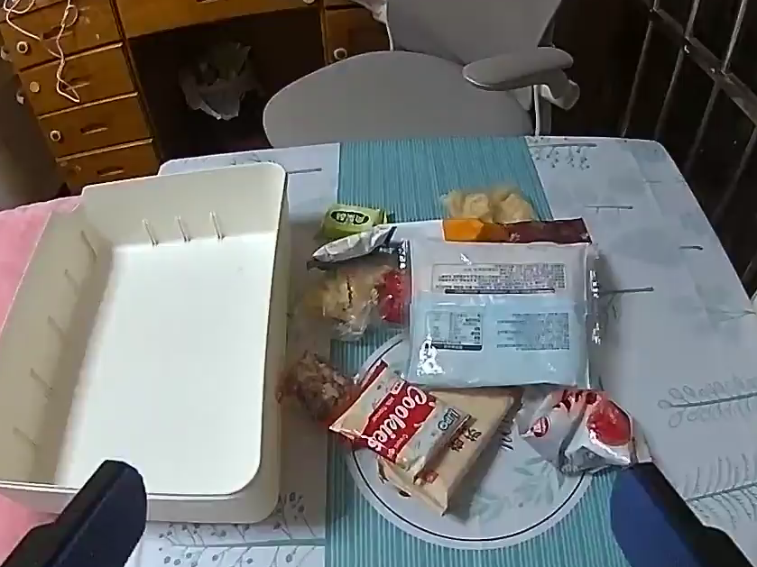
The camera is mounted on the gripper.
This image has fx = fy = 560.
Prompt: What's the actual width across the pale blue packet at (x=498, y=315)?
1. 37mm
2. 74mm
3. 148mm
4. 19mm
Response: 3.

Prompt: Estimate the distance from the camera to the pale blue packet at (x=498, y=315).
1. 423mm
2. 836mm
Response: 1.

